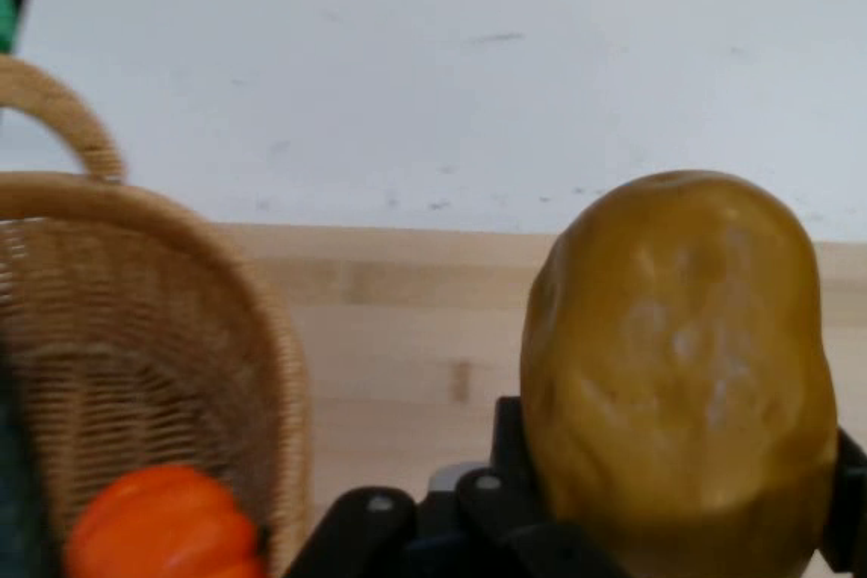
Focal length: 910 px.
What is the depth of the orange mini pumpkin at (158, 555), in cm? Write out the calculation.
Physical size ≈ 6.1 cm
Opposite edges: (65, 555), (256, 555)
Size in pixels = 256 - 65 = 191 px
Depth = focal length * physical size / size in pixels = 910 * 6.1 / 191 = 29.1 cm
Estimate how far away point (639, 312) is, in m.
0.144
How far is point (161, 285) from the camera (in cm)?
39.2
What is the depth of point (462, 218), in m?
0.466
